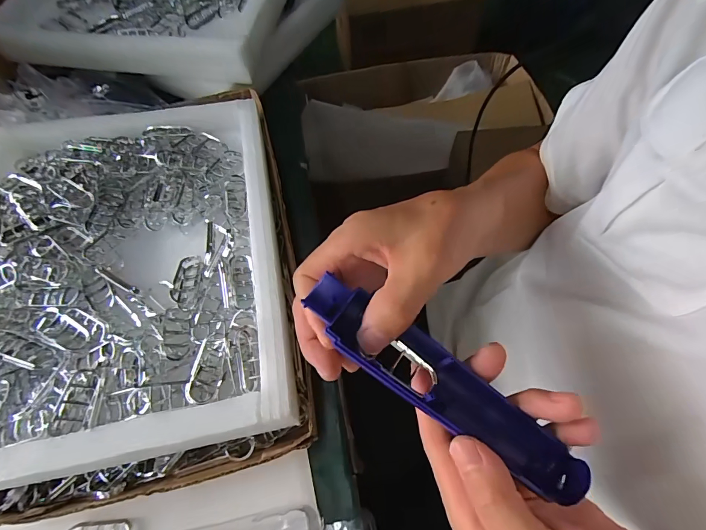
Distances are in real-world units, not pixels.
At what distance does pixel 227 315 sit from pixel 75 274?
145mm

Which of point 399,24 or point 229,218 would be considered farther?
point 399,24

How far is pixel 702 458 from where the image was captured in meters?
0.220

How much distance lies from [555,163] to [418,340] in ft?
0.814

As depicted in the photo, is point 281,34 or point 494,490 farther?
point 281,34

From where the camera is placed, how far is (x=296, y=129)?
3.890 ft

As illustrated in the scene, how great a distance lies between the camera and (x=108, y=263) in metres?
0.339

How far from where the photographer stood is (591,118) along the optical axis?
0.977ft

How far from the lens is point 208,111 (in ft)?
1.376

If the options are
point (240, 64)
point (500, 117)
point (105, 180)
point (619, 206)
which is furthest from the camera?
point (500, 117)

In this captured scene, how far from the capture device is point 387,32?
1.414 meters

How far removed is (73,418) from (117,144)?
10.47 inches

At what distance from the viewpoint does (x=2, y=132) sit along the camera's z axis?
0.389 m

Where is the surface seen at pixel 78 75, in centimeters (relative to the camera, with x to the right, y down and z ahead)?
(-35.6, -24.5, 48.4)

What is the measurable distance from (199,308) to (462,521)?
9.47 inches

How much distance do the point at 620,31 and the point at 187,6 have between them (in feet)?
8.220

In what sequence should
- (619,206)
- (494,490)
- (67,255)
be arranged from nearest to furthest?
(494,490)
(619,206)
(67,255)

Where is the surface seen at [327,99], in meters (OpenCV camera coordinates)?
(-0.075, -0.488, 1.099)

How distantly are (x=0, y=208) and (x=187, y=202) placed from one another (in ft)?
0.548

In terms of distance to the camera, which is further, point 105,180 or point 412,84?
point 412,84

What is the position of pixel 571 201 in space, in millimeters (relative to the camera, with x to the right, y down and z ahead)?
(202, -59, 345)

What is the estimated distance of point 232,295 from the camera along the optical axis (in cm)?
31.5

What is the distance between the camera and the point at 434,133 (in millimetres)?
867
